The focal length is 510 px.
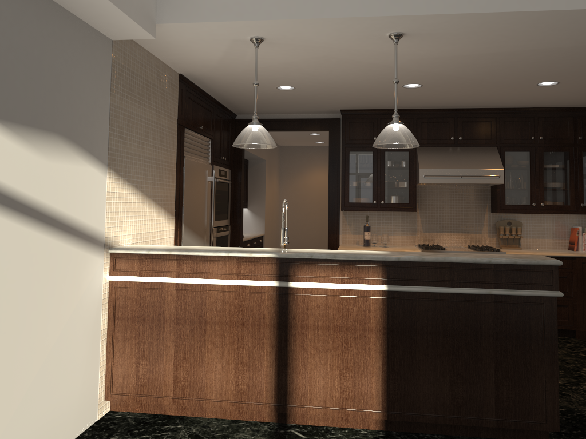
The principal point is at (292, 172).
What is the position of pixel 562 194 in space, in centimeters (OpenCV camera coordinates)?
(313, 26, 588)

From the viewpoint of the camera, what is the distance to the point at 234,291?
3.26 meters

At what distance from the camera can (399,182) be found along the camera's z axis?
6129mm

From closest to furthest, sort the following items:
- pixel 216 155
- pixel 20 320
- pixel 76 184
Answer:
pixel 20 320 → pixel 76 184 → pixel 216 155

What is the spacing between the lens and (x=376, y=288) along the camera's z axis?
3.12 m

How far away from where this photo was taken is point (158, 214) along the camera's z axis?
419 centimetres

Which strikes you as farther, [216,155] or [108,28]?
[216,155]

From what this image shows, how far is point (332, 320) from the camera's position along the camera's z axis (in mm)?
3171

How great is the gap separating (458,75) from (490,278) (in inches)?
84.6

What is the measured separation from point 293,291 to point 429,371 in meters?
0.95

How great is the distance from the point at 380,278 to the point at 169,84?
2.50 meters

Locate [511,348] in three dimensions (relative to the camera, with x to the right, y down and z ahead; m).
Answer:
(1.31, 1.06, 3.02)

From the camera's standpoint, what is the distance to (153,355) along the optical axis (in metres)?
3.31

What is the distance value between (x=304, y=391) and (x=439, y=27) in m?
2.51

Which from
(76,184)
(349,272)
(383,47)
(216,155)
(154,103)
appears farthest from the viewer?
(216,155)

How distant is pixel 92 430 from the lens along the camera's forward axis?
310cm

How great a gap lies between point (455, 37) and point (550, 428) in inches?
100

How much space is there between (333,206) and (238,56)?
2.94 metres

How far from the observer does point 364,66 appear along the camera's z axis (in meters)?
4.33

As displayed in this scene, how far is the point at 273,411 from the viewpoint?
3.17 m

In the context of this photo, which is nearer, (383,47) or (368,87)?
(383,47)

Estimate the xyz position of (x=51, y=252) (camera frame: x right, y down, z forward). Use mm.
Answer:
(-1313, 439, 2749)

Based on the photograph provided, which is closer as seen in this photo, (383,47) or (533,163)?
(383,47)
